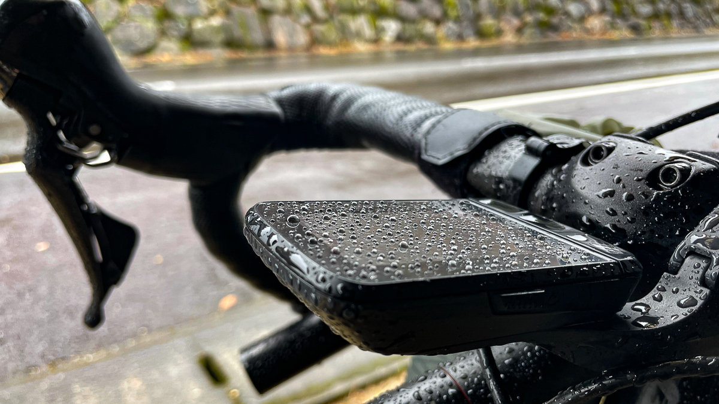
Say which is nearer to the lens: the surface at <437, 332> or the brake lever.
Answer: surface at <437, 332>
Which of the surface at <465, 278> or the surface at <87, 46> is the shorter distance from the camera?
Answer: surface at <465, 278>
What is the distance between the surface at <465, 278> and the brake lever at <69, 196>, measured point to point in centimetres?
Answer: 20.6
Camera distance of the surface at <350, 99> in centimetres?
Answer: 36.5
